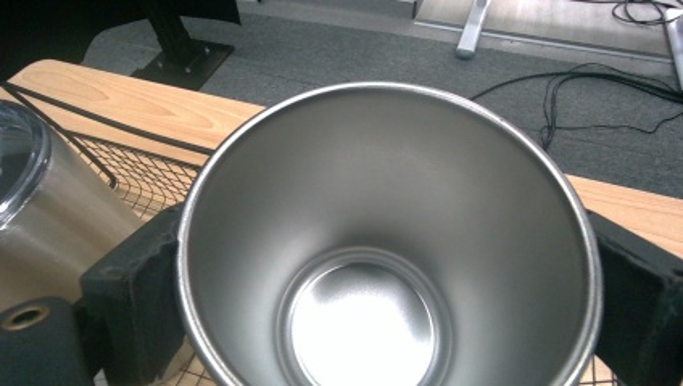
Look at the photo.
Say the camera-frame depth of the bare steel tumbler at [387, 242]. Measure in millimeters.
110 mm
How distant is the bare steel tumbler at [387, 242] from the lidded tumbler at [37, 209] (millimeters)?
119 mm
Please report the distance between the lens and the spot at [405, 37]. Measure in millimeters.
1483 mm
